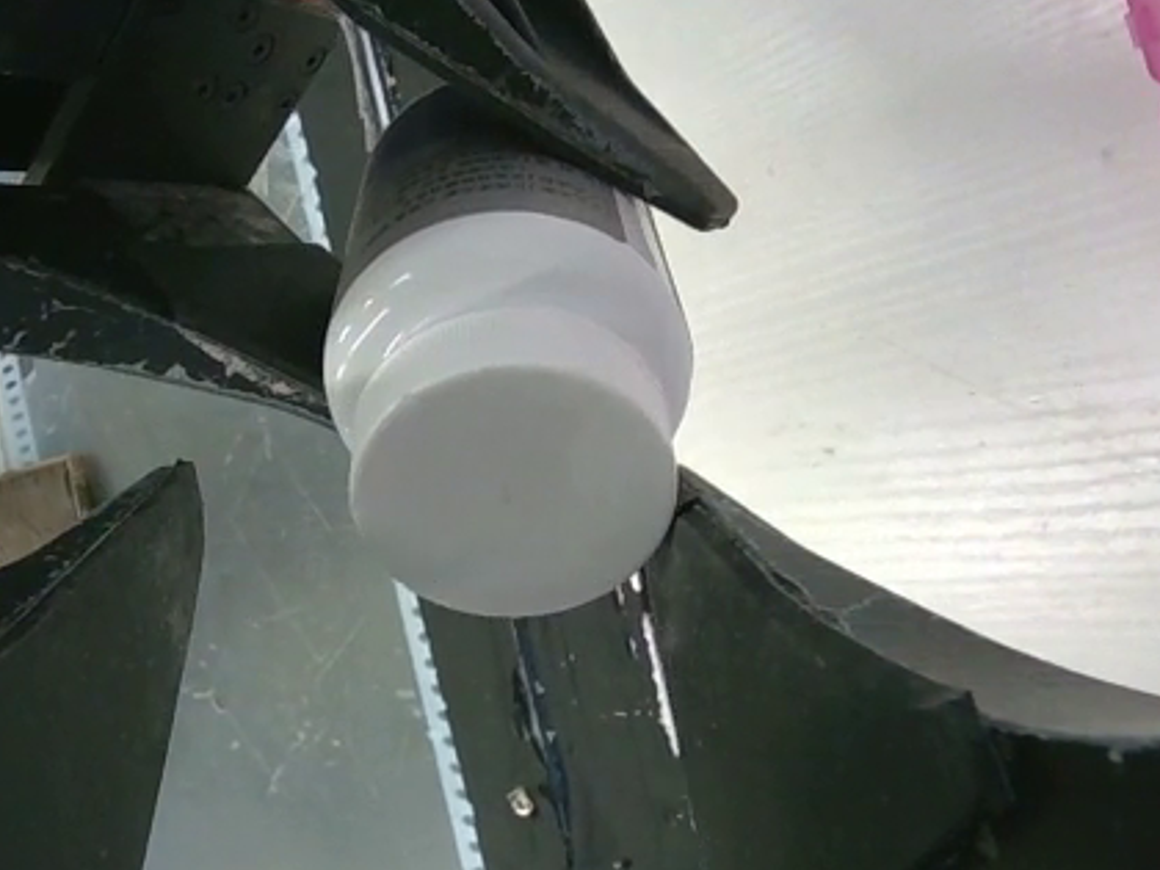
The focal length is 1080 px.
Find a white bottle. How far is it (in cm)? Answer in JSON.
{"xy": [509, 341], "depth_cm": 12.0}
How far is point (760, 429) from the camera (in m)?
0.320
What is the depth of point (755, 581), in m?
0.101
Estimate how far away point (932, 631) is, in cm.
9.0
